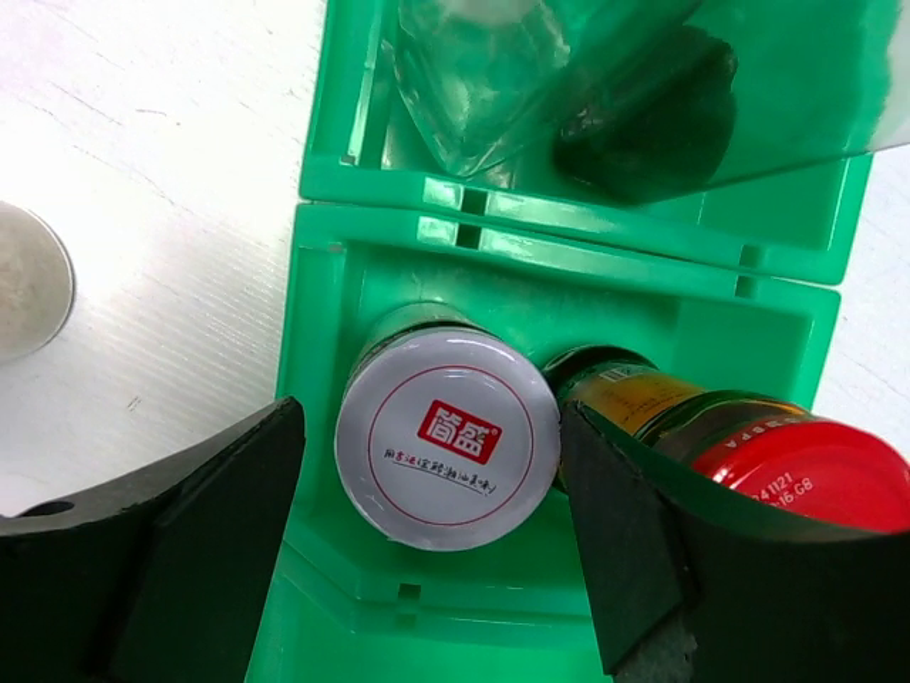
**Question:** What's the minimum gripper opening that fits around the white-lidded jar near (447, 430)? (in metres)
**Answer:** roughly 0.061 m

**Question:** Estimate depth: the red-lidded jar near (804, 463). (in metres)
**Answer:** roughly 0.118 m

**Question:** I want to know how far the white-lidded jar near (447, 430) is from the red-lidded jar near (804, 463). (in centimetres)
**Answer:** roughly 8.2 cm

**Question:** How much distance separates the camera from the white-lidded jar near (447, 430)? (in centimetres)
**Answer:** roughly 14.7 cm

